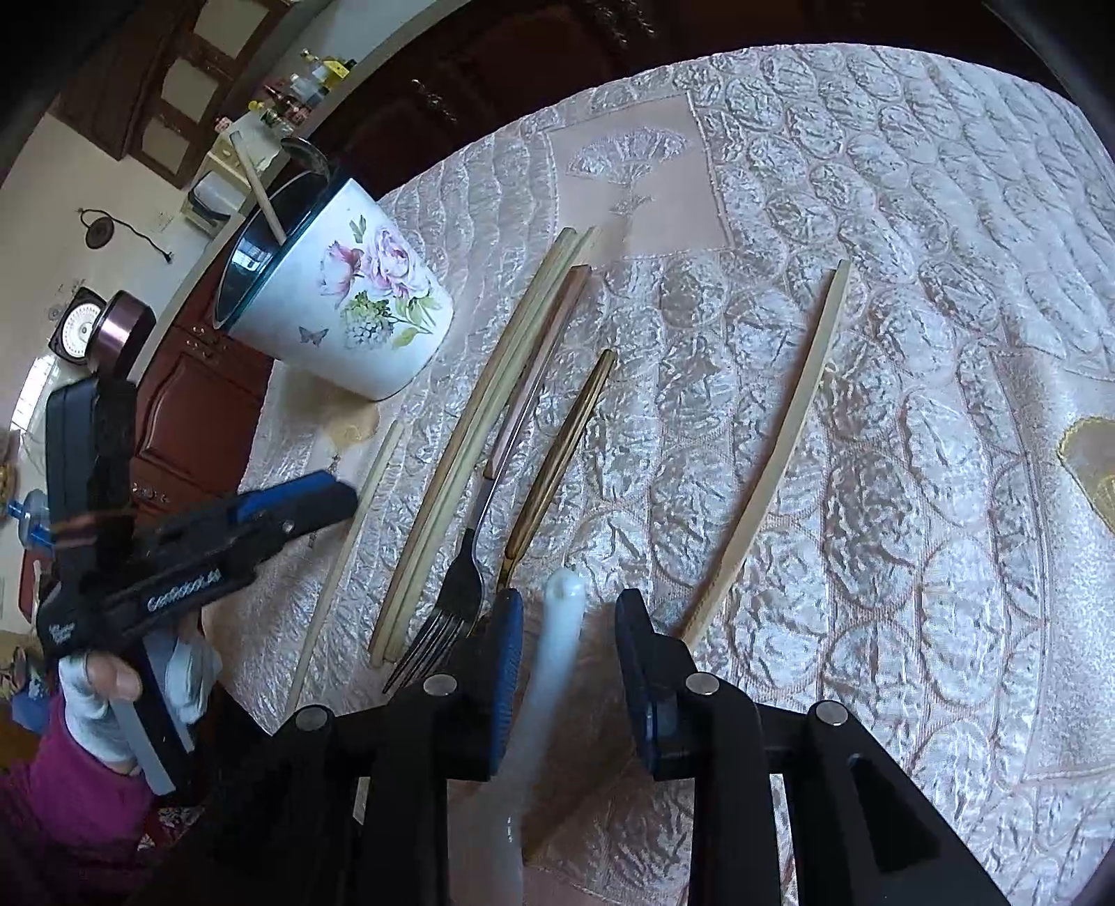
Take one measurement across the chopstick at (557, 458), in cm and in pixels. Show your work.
True span ≈ 10.0 cm
Endpoints: (496, 587), (610, 350)
Span in the image = √((610 - 496)² + (587 - 350)²) = 263 px
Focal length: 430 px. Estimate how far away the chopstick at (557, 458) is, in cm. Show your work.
Depth = focal length · true span / span in the image = 430 · 10.0 / 263 = 16.3 cm
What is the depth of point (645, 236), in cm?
17.9
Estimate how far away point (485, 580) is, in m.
0.156
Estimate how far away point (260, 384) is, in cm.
103.1
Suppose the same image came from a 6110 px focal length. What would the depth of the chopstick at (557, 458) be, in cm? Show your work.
Depth = focal length · true span / span in the image = 6110 · 10.0 / 263 = 232.3 cm
